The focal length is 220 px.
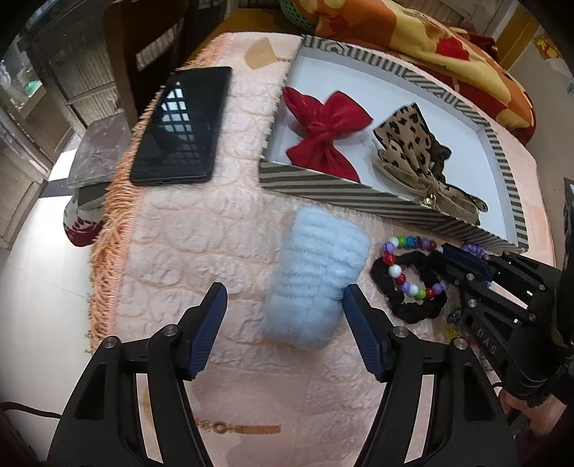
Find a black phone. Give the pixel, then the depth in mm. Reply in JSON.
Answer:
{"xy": [183, 126], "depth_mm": 163}

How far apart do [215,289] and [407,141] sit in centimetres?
17.3

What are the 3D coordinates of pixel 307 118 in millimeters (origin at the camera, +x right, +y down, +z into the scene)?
(18, -92, 157)

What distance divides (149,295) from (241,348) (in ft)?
0.238

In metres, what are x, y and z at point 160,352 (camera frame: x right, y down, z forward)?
(-0.043, 0.041, 0.060)

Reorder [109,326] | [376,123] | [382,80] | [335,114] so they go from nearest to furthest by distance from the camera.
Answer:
[109,326]
[335,114]
[376,123]
[382,80]

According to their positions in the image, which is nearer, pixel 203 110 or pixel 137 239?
pixel 137 239

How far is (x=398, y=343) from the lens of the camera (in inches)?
2.66

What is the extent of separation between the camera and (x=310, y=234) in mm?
117

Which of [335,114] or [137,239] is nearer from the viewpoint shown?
[137,239]

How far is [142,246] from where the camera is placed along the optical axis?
136 mm

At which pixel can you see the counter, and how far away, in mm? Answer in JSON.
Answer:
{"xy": [201, 230], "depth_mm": 146}

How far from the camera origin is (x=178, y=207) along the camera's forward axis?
148mm

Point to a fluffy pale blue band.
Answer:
(316, 277)

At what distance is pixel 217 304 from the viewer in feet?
0.339

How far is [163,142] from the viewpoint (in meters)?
0.156

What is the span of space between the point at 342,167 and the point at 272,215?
62 millimetres

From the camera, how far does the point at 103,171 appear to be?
0.427 m

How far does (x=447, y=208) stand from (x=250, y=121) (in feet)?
0.638

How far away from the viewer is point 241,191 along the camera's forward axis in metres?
0.158
